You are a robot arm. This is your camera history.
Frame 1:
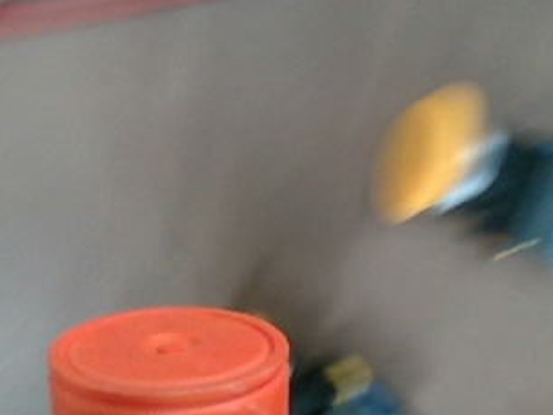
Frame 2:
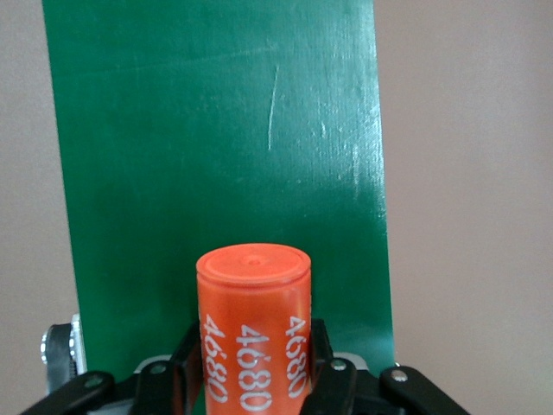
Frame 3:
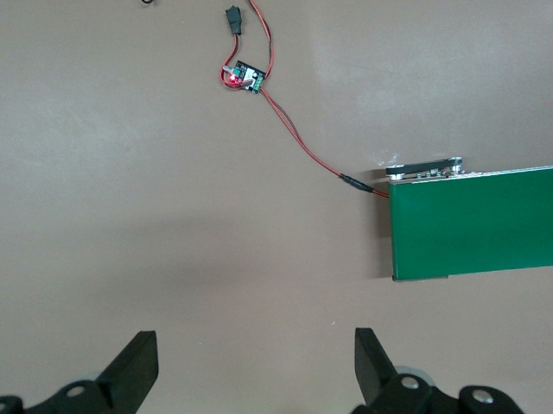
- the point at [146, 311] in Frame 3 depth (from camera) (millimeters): 616
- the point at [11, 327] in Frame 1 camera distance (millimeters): 231
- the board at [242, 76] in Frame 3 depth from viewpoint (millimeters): 523
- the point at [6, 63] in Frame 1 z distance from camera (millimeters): 211
